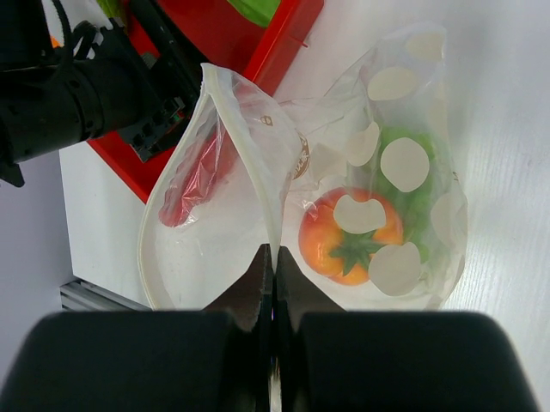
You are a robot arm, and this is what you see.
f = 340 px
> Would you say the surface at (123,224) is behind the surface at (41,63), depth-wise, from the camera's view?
yes
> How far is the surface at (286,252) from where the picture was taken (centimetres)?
13.4 centimeters
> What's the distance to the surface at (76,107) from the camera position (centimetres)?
23.1 centimeters
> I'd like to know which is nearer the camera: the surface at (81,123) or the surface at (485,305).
the surface at (81,123)
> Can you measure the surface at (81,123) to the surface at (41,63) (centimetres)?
4.1 centimeters
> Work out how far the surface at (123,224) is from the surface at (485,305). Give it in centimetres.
50.3 centimeters
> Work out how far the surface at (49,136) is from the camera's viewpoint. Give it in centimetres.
22.2 centimeters
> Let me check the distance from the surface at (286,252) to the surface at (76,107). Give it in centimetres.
19.4 centimeters
